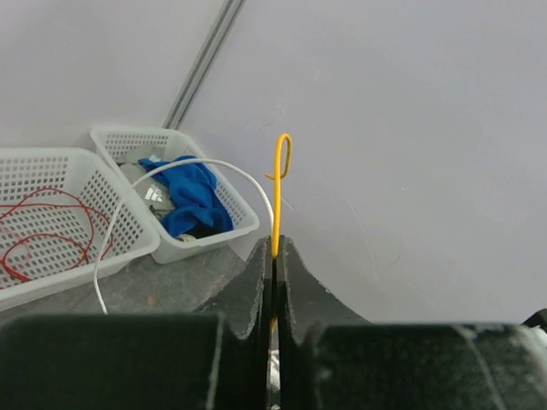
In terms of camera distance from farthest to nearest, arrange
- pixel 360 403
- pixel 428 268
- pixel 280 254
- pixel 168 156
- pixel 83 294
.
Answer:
pixel 168 156 → pixel 428 268 → pixel 83 294 → pixel 280 254 → pixel 360 403

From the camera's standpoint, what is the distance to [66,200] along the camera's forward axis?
2.427 feet

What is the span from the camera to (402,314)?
2.642ft

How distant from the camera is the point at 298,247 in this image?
0.89 meters

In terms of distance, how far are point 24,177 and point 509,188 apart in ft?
2.76

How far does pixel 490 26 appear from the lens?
62.6 centimetres

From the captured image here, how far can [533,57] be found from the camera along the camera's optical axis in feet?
1.99

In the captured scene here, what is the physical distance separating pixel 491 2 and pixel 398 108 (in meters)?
0.22

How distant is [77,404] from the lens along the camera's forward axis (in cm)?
3.0

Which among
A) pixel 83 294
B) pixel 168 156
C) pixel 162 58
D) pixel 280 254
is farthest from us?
pixel 168 156

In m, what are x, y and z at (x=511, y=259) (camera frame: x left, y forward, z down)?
(-0.427, 0.684, 0.098)

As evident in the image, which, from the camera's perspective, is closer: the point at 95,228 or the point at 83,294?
the point at 83,294

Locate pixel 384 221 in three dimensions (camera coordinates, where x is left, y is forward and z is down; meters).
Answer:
(-0.225, 0.781, 0.033)

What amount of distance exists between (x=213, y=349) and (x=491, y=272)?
79.0 centimetres

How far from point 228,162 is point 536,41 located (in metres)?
0.65

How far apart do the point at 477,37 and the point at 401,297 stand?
0.51m

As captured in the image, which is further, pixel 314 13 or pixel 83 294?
pixel 314 13

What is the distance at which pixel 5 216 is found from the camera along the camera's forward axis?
0.65 m

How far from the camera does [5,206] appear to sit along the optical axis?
2.173ft

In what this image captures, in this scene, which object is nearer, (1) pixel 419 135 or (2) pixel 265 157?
(1) pixel 419 135

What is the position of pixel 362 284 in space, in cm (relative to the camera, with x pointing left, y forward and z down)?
(-19.1, 83.4, 17.1)

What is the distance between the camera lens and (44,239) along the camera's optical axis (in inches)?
26.06

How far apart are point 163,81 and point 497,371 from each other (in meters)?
0.92
